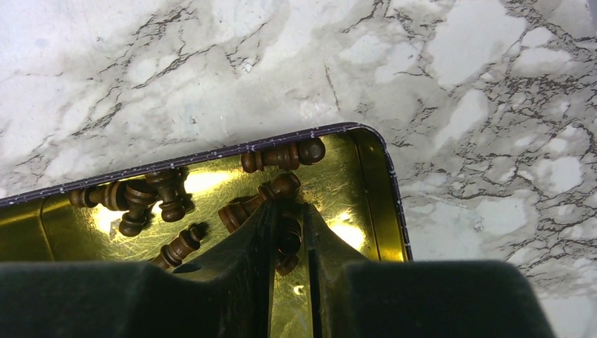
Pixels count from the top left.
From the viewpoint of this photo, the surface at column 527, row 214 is 7.1 inches away.
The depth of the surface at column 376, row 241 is 6.7 inches.
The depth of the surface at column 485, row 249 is 7.2 inches.
